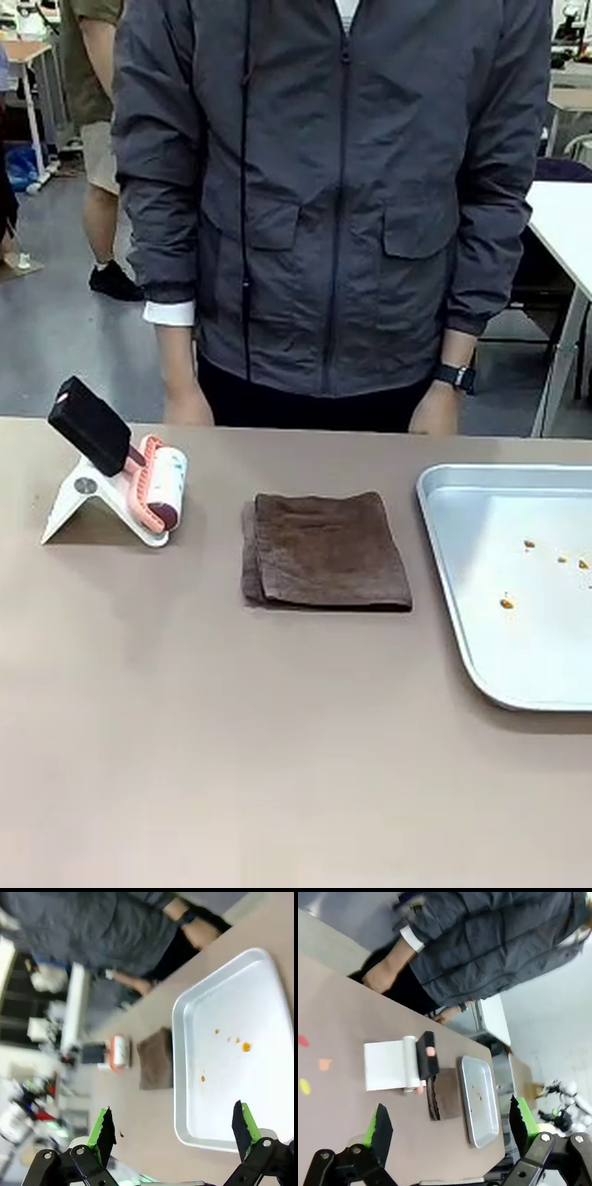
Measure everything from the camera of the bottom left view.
Input: Judge whether point (266, 1101) lies more than 0.17m away from the camera.
[A] Yes
[B] No
Output: [A]
Input: Depth estimate for point (266, 981), please.
[A] 0.074m
[B] 0.357m
[C] 0.162m
Output: [B]
Input: Please report the distance between the lens and point (32, 1029).
[A] 4.539m
[B] 2.458m
[C] 15.481m
[D] 8.382m
Output: [A]
Input: Is the silver tray seen at (266, 1003) in front of point (169, 1173), as seen from the camera?
[A] Yes
[B] No
Output: [A]
